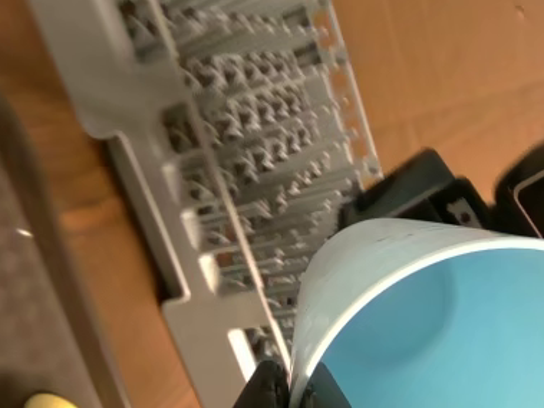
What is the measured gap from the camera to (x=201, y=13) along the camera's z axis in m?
0.538

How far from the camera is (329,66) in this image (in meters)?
0.756

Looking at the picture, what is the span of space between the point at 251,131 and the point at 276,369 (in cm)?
51.5

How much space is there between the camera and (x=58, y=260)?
327mm

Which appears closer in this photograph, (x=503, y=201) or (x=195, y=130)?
(x=503, y=201)

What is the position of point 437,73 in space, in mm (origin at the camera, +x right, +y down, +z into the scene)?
(289, -227, 813)

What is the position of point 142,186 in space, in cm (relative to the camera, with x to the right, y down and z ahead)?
(-10.3, -1.4, 37.8)

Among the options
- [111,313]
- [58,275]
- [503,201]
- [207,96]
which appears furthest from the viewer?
[207,96]

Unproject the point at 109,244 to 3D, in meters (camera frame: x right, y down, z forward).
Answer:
(-0.131, 0.033, 0.380)

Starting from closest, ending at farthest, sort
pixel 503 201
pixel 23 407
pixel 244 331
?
1. pixel 503 201
2. pixel 23 407
3. pixel 244 331

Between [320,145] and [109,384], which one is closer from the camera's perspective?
[109,384]

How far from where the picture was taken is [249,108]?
1.939 feet

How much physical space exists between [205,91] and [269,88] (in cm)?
15.7

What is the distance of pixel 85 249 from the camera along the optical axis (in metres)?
0.358

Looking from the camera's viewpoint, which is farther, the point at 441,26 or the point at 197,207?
the point at 441,26

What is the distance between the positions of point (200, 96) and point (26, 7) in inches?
7.35

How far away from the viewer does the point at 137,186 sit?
38.2 cm

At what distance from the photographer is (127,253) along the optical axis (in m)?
0.395

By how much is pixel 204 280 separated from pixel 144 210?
0.077 meters

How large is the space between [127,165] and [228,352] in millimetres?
180

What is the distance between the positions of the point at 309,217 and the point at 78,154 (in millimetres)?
306

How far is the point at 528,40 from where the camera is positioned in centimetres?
74.7

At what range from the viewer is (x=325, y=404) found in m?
0.071
